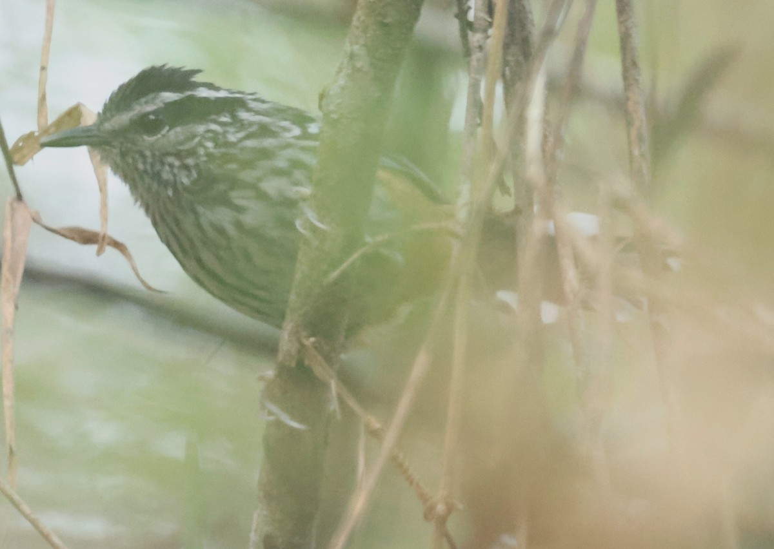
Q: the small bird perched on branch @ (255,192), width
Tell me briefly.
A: Maybe 4.4 cm.
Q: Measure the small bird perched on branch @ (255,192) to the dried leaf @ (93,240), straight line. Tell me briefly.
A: Around 3.7 cm, point to point.
